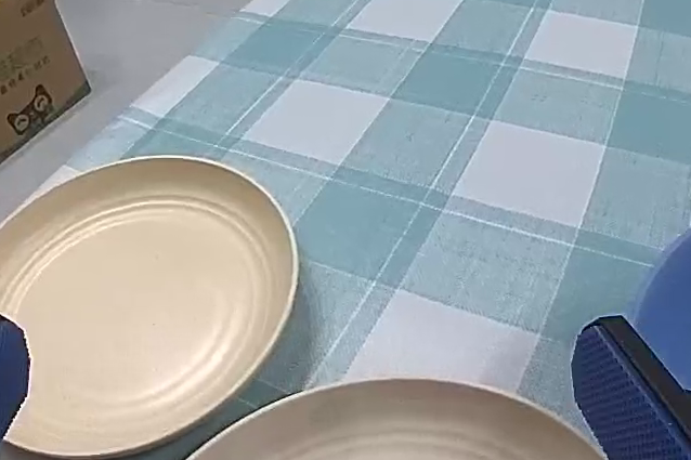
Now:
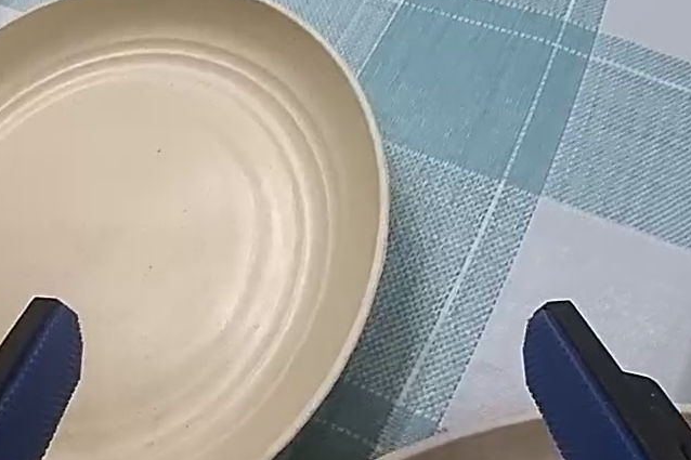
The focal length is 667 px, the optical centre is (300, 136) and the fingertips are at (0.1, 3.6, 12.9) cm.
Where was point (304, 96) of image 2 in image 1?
[259, 231]
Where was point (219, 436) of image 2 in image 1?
[184, 409]
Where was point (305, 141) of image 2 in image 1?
[257, 256]
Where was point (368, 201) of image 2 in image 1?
[284, 288]
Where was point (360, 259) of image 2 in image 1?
[277, 312]
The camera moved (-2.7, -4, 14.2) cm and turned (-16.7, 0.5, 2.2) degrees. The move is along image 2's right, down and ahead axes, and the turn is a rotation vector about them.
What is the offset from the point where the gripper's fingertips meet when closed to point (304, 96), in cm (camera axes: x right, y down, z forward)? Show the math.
Same point in image 1: (259, 231)
Lens distortion: small
Corrected for the turn = (259, 231) rotated by (16.7, -0.5, -2.2) degrees = (253, 37)
Disparity in y = 37 - 96 = -59 px
Pixels from centre = 37 - 136 = -99 px
Depth = (focal length · move down - pixels from centre · move ahead) / disparity = (667 · (-4) - (-99) · 14.2) / (-59) = (-2668 - (-1405.8)) / (-59) = -1262.2 / (-59) = 21.4 cm
Right of the camera = (x - centre x) · depth / focal length = (304 - 300) · 21.4 / 667 = 0.1 cm
Down from the camera = (y - centre y) · depth / focal length = (96 - 136) · 21.4 / 667 = -1.3 cm
Offset = (right, down, depth) - fingertips = (0.1, -1.3, 21.4) - (0.1, 3.6, 12.9) = (0.0, -4.9, 8.5) cm
Is that point where the fingertips would close? no
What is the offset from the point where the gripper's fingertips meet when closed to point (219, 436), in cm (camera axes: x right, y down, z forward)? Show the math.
Same point in image 1: (184, 409)
Lens distortion: significant, but it mostly cancels in the depth
Corrected for the turn = (184, 409) rotated by (16.7, -0.5, -2.2) degrees = (193, 205)
Disparity in y = 205 - 436 = -231 px
Pixels from centre = 205 - 136 = 69 px
Depth = (focal length · move down - pixels from centre · move ahead) / disparity = (667 · (-4) - 69 · 14.2) / (-231) = (-2668 - 979.8) / (-231) = -3647.8 / (-231) = 15.8 cm
Right of the camera ≈ -2.1 cm
Down from the camera ≈ 7.7 cm
Offset = (right, down, depth) - fingertips = (-2.1, 7.7, 15.8) - (0.1, 3.6, 12.9) = (-2.2, 4.1, 2.9) cm
Is that point where the fingertips would close? no
